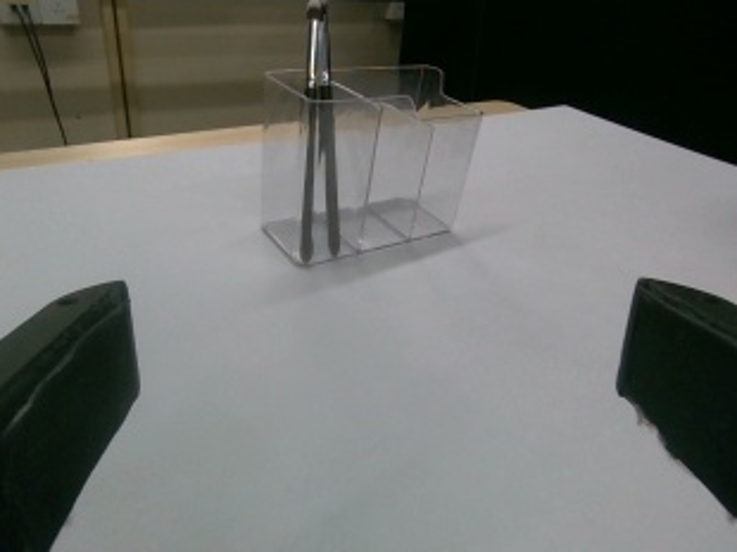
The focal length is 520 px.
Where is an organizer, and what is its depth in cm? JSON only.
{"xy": [402, 139], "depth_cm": 29.5}
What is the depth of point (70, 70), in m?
1.305
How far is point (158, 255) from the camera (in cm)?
30.9
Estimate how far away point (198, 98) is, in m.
1.541
